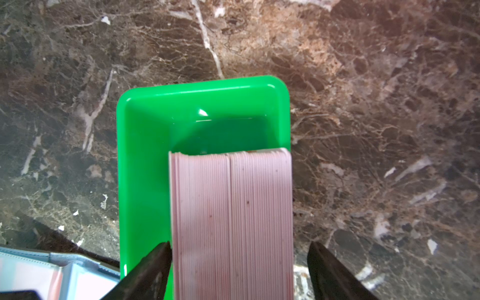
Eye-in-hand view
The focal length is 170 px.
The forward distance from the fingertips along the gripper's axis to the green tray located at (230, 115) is 5.6 cm.
